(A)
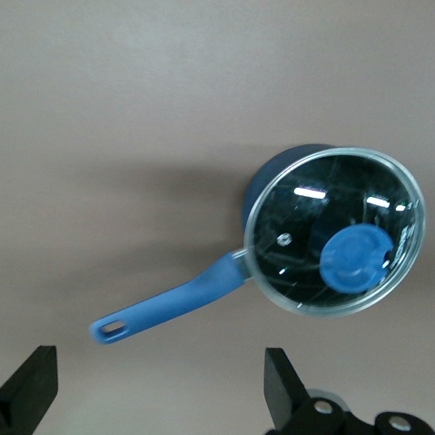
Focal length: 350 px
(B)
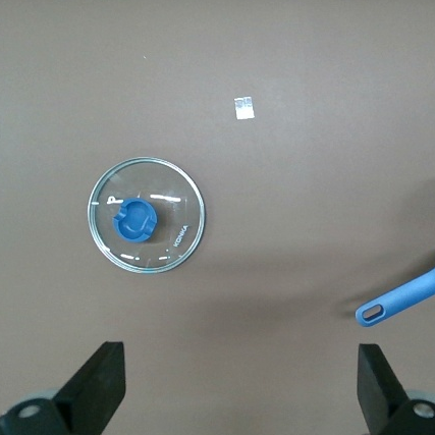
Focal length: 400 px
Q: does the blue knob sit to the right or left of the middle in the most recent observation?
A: left
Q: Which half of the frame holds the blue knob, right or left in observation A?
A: right
